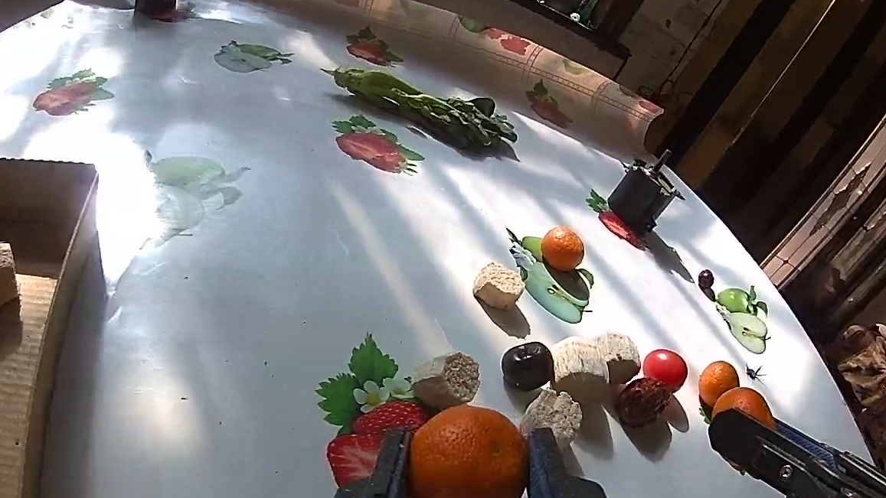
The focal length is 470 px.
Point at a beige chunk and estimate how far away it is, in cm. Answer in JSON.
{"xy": [448, 381], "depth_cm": 20.3}
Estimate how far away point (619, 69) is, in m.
1.296
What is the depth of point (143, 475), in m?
0.134
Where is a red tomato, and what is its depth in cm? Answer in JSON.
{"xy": [665, 367], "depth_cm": 28.9}
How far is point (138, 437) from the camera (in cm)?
14.2
